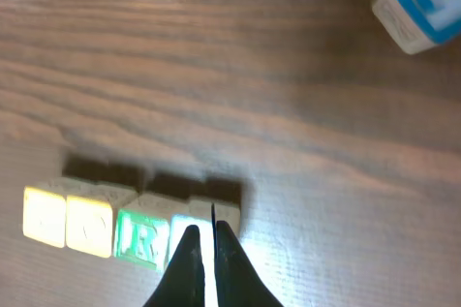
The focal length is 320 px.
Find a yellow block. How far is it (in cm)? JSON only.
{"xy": [90, 212], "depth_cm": 17.2}
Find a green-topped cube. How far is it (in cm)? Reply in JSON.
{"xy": [141, 230], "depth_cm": 16.4}
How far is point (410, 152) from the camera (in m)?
0.150
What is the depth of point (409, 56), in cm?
14.6
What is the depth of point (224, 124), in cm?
17.5
